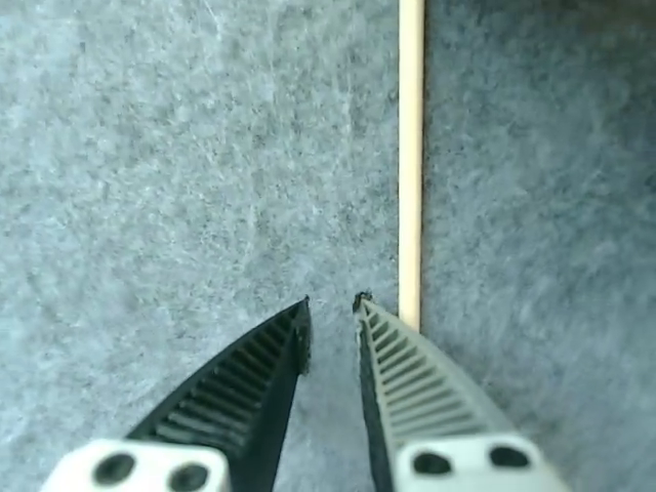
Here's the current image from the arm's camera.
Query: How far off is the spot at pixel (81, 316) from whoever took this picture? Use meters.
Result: About 0.144 m
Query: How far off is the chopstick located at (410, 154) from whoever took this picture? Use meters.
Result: About 0.118 m
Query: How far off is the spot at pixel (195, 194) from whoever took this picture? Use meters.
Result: About 0.129 m
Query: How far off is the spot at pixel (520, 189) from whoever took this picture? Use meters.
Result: About 0.119 m
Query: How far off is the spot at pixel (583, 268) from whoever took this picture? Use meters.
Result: About 0.122 m
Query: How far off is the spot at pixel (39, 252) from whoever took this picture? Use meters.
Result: About 0.139 m
